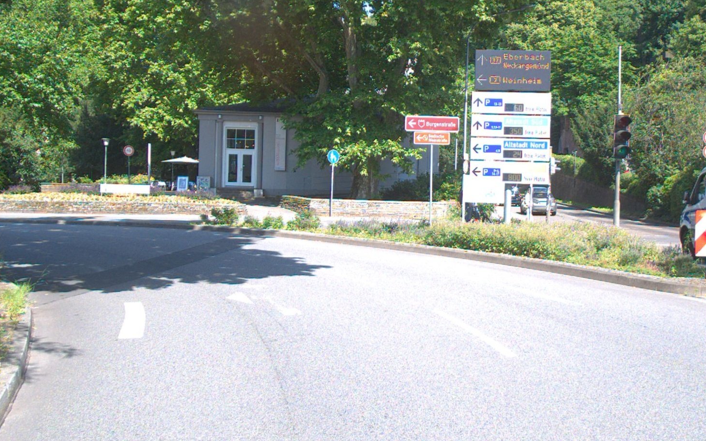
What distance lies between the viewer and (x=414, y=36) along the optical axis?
36.4 metres

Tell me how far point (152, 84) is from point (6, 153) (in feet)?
94.4

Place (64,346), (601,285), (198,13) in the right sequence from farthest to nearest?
1. (198,13)
2. (601,285)
3. (64,346)

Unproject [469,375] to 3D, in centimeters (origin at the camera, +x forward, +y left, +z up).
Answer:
(666, -100, -127)

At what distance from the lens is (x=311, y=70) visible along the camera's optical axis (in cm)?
4447

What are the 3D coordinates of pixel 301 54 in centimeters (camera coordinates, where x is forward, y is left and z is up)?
(4186, 279, 856)

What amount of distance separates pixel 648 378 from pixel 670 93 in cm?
3939

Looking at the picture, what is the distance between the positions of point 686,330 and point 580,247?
843 cm

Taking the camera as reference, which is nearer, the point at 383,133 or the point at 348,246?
the point at 348,246

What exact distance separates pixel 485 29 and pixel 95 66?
31.1 metres

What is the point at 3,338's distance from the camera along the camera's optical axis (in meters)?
7.42

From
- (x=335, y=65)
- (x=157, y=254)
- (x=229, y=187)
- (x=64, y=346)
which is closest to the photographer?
(x=64, y=346)

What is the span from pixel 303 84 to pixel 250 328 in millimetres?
38383

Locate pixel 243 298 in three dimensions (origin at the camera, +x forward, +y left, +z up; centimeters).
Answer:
(1150, 159, -109)

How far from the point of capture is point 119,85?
70.6 metres

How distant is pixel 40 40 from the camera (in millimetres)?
44920

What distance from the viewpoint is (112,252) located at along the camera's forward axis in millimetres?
19534

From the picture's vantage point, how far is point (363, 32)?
136ft

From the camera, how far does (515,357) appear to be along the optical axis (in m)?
7.30

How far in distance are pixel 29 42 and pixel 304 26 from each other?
16333mm

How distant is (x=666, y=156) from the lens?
142 ft

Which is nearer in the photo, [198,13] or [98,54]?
[198,13]

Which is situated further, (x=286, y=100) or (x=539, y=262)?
(x=286, y=100)
